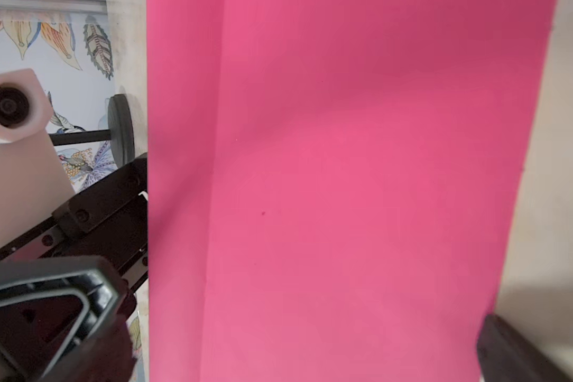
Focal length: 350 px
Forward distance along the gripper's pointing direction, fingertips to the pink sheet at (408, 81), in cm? 3.2 cm.
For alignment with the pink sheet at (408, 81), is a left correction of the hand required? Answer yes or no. No.
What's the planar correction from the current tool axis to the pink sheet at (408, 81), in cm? Right 2.8 cm, up 5.8 cm.
